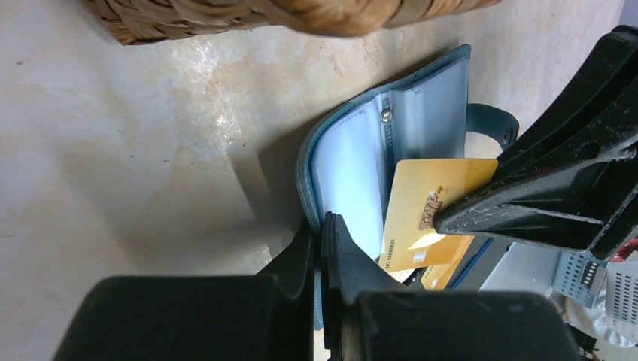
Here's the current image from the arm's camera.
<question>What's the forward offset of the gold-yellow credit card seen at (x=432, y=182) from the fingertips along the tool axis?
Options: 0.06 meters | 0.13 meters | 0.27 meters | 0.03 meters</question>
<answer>0.03 meters</answer>
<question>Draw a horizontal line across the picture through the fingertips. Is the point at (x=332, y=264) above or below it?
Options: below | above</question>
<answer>below</answer>
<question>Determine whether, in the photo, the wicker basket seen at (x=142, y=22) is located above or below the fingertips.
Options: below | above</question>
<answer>above</answer>
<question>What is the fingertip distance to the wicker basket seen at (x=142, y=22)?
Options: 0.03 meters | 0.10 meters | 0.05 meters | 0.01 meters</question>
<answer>0.10 meters</answer>
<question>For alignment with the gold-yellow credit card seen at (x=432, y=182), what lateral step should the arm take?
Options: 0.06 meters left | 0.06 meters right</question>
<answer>0.06 meters right</answer>
